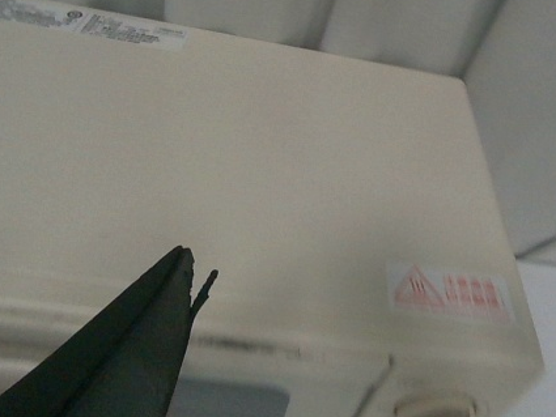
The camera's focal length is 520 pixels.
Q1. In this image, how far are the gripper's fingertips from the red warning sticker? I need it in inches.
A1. Roughly 5.3 inches

